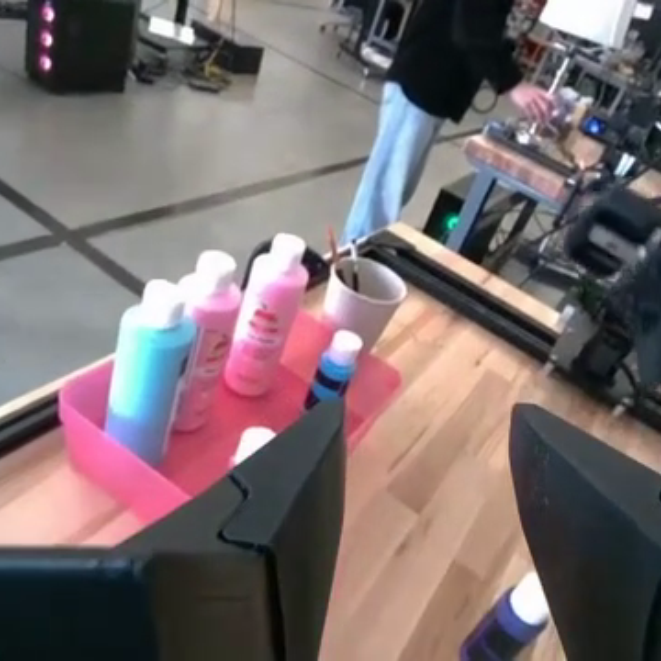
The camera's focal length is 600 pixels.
If the gripper traveled in a straight line from the camera to each object, which trip would be shorter, the beige cup or the white cap at (x=526, y=599)?
A) the white cap B) the beige cup
Answer: A
First claim: the beige cup is closer to the camera than the white cap at (x=526, y=599). Second claim: the white cap at (x=526, y=599) is closer to the camera than the beige cup. Which should be accepted, the second claim or the first claim?
A) the second claim B) the first claim
Answer: A
To get the white cap at (x=526, y=599) sliding away from the beige cup, which side of it do I hit, right or left, camera view?
A) right B) left
Answer: B
Suppose a toss meant for the white cap at (x=526, y=599) hit the beige cup instead. Did it go wide to the right or left of the target, as seen by the camera?
A) right B) left
Answer: B
